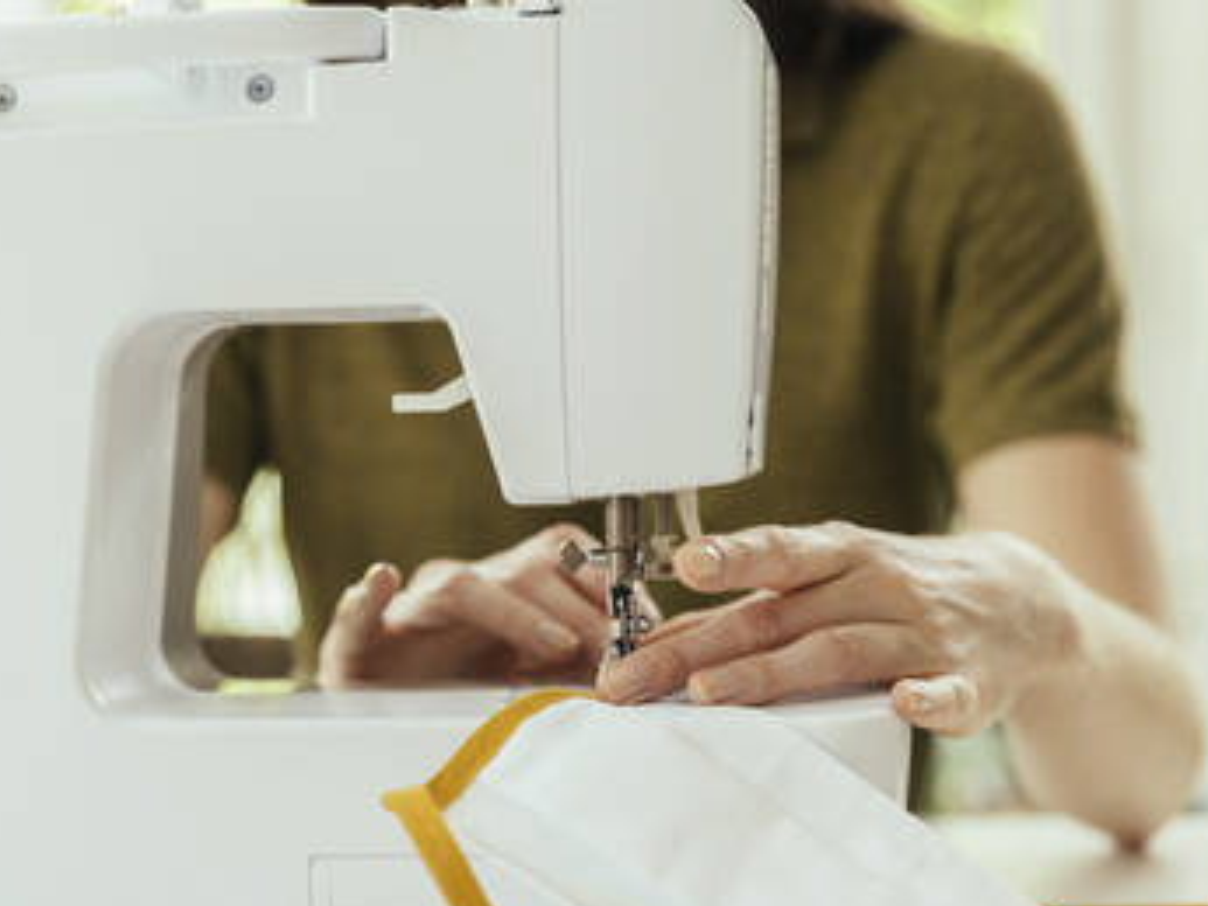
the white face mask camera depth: 0.81m
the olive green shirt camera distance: 1.25m
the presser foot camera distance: 0.88m
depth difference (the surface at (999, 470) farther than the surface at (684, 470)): 0.34m
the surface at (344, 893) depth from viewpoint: 0.86m
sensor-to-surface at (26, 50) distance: 0.87m
